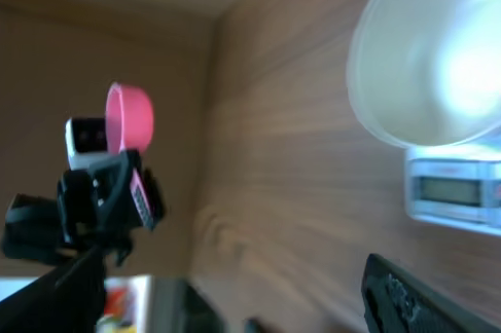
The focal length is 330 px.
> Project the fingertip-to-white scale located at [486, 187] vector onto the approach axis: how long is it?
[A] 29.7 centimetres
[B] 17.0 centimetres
B
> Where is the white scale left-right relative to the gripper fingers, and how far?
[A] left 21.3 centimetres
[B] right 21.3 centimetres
B
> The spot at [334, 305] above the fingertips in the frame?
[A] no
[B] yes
A
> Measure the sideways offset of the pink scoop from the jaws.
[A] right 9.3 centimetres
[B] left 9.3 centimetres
B
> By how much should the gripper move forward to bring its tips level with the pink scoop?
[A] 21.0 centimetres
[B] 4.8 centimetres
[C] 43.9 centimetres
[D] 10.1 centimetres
A
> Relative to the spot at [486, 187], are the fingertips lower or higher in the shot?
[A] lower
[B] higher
A
